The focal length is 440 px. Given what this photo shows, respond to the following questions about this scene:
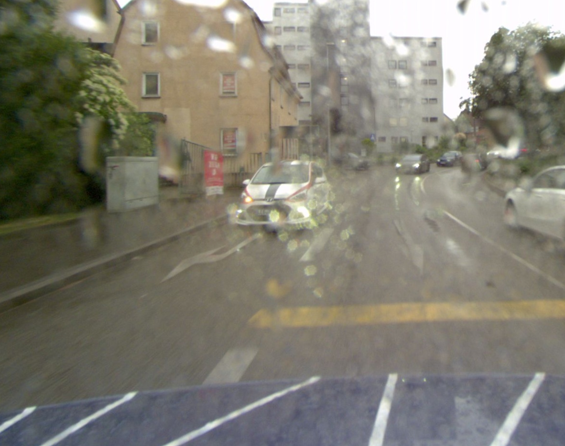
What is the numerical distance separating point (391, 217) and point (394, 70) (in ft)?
170

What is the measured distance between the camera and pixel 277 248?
28.1ft

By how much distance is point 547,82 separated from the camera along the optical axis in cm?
2756

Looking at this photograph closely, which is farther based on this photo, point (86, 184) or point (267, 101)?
point (267, 101)

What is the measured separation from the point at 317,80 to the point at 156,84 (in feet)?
116

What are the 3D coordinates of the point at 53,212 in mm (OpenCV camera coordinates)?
(-6119, -461, 14551)

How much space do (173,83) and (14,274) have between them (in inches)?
730

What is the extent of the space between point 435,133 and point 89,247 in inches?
2238

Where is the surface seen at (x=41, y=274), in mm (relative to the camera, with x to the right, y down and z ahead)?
(-3167, 637, 7358)

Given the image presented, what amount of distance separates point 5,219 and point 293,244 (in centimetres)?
966

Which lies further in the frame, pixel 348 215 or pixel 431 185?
pixel 431 185

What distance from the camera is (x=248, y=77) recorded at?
23.4 metres

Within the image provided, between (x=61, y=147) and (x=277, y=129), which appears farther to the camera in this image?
(x=277, y=129)

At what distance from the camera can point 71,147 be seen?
13758 mm

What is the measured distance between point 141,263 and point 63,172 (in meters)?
6.72

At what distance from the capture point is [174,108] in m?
24.3

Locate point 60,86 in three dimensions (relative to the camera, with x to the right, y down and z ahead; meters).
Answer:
(-5.06, -3.37, 11.77)

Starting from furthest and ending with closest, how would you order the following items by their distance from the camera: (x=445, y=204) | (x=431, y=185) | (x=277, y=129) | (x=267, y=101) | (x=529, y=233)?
(x=277, y=129) → (x=267, y=101) → (x=431, y=185) → (x=445, y=204) → (x=529, y=233)

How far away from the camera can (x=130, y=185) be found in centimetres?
1335

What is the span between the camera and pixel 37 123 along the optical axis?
1144 centimetres

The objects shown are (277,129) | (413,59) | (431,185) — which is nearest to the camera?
(431,185)

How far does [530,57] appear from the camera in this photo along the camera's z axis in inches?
1104

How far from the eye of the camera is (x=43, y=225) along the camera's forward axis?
40.1 ft
